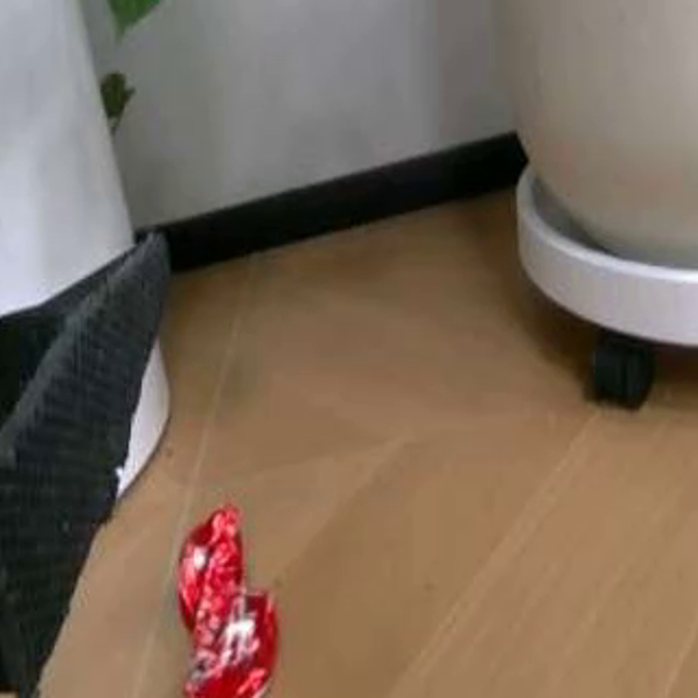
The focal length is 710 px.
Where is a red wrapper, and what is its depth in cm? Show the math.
Pixel: (232, 620)
Opposite edges: (182, 613), (273, 606)
Size in pixels = √((273 - 182)² + (613 - 606)²) = 91 px
True size ≈ 6.4 cm
Depth = focal length · true size / size in pixels = 710 · 6.4 / 91 = 49.9 cm
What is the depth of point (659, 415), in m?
0.608
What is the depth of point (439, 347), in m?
0.759
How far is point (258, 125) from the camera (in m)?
1.013
